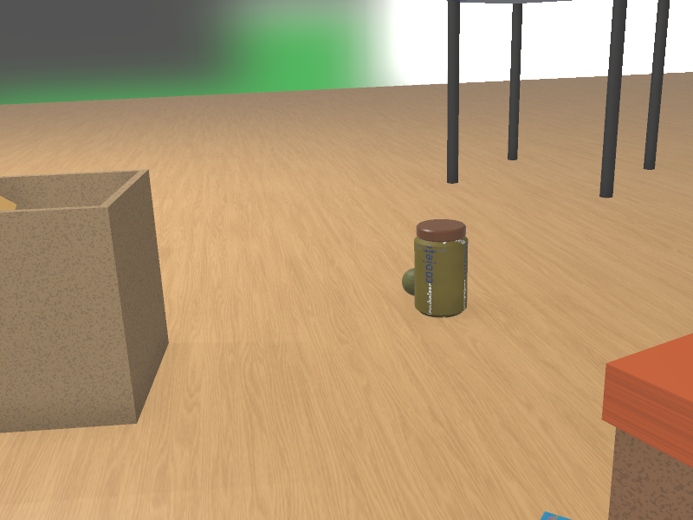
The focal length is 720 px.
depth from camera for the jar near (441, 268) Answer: About 93.3 centimetres from the camera.
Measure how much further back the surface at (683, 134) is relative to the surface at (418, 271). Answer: 151.9 centimetres farther.
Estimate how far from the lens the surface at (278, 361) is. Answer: Roughly 84.6 centimetres.
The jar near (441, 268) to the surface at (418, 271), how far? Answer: Straight line: 3.4 centimetres.
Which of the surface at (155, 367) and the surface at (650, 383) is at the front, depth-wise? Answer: The nearer one is the surface at (650, 383).
